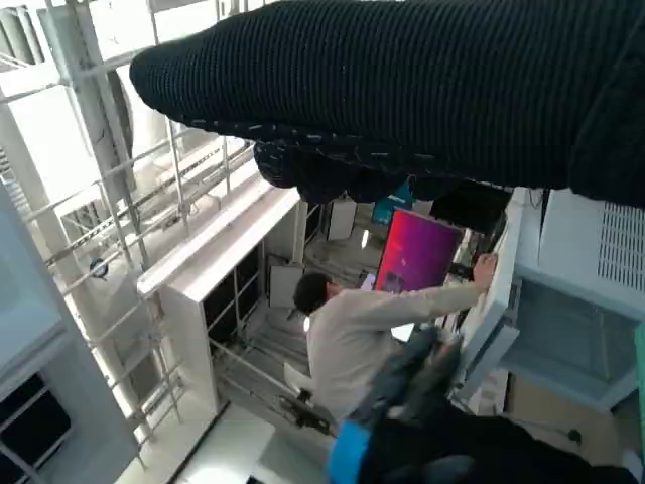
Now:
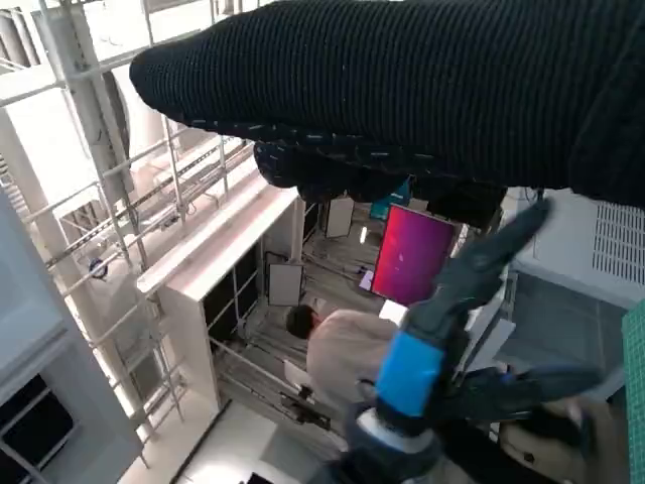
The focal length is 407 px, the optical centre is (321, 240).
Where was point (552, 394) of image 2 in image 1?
moved
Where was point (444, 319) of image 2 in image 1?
moved
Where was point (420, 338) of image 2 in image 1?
moved
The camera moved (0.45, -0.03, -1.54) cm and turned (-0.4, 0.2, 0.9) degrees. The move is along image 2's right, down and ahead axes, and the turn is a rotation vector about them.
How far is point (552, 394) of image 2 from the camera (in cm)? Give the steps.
Same point in image 1: it moved, so can't triangulate
Depth by eye ≈ 26.8 cm
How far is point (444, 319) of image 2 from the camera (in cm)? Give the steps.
Same point in image 1: it moved, so can't triangulate
Depth by eye ≈ 26.1 cm
